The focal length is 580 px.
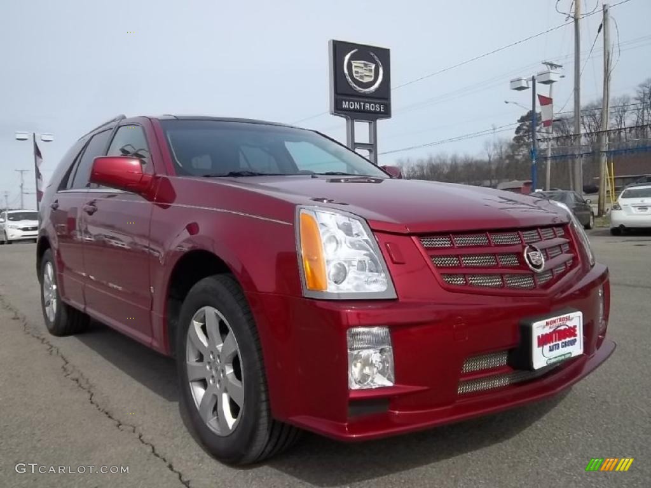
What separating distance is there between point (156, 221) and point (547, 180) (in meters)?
32.0

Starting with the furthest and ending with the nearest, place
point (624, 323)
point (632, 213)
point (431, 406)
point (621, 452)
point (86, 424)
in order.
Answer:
1. point (632, 213)
2. point (624, 323)
3. point (86, 424)
4. point (621, 452)
5. point (431, 406)

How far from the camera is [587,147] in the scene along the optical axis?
23.2 meters

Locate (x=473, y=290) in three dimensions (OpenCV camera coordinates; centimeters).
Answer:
(57, 18, 223)

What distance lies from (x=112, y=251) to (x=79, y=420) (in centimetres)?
102

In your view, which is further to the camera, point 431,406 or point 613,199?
point 613,199

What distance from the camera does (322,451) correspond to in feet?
8.65

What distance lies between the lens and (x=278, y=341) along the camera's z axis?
7.27 feet

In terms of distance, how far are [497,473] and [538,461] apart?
22 cm

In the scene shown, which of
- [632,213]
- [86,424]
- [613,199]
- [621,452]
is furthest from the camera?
[613,199]

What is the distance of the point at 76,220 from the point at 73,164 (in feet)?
3.29

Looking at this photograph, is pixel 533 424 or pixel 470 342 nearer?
pixel 470 342

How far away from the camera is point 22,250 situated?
1897 centimetres

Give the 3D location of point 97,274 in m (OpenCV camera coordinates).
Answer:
(-1.52, 0.21, 3.87)

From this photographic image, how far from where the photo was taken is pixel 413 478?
2.35 metres

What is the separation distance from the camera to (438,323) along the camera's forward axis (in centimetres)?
211

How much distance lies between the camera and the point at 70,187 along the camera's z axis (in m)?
4.89

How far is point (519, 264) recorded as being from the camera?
7.85ft

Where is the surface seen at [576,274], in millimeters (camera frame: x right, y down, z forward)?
(1155, 142, 2674)

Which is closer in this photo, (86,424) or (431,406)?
(431,406)

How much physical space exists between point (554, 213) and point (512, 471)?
1237mm

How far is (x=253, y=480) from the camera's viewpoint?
7.85 feet

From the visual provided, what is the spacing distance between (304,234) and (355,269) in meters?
0.24
